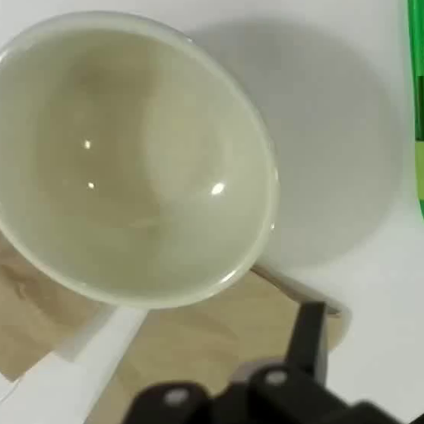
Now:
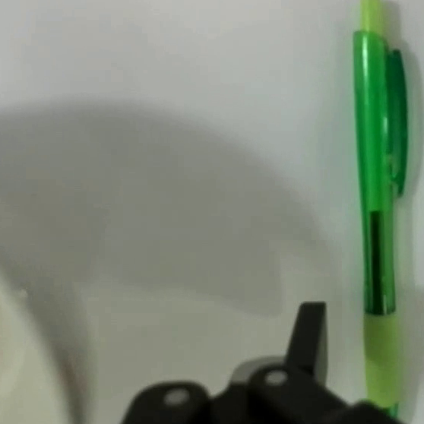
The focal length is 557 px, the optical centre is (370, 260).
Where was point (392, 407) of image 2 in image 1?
out of view
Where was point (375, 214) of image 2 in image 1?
[421, 77]
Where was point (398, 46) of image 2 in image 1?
out of view
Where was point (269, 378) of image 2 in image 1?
on the gripper
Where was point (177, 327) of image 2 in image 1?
[307, 152]
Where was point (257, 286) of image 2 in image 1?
[353, 126]
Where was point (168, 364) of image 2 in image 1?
[301, 175]
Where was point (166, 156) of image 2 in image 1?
[302, 47]
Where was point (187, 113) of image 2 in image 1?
[313, 21]
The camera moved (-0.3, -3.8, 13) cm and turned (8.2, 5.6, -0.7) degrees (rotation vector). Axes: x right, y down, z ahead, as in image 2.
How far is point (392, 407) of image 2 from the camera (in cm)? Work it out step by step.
Match in image 1: out of view, so can't triangulate
Depth by eye ≈ 18.3 cm
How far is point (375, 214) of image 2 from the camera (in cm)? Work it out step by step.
Match in image 1: (421, 77)
Lens distortion: small
With the camera's turn undone = (421, 77) rotated by (-8.2, -5.6, 0.7) degrees = (367, 163)
Shift in y = 163 − 214 = -51 px
Pixels from centre = 163 − 260 = -97 px
Depth = (focal length × move down − pixels from centre × move ahead) ÷ shift = (557 × (-3.8) − (-97) × 13) ÷ (-51) = (-2116.6 − (-1261)) ÷ (-51) = -855.6 ÷ (-51) = 16.8 cm
